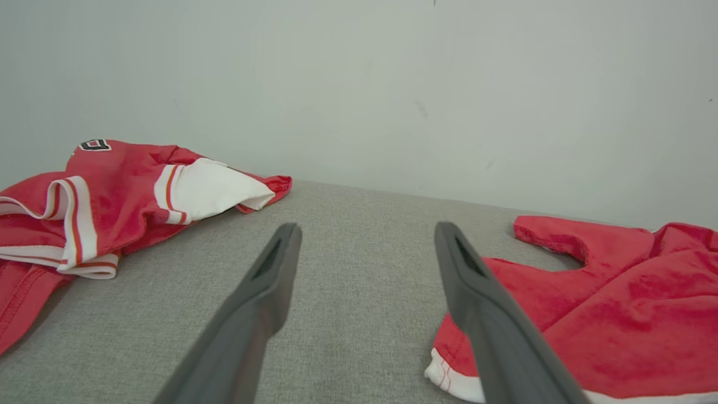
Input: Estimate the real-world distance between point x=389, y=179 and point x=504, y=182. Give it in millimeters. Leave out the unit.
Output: 226
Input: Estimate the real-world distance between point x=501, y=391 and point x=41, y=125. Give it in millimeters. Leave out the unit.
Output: 793
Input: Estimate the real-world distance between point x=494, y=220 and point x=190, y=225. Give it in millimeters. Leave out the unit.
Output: 329
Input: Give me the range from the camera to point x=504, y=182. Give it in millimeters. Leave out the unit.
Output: 658
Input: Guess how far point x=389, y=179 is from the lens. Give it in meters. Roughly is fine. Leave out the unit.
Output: 0.64
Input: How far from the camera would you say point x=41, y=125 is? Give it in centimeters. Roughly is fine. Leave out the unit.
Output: 57
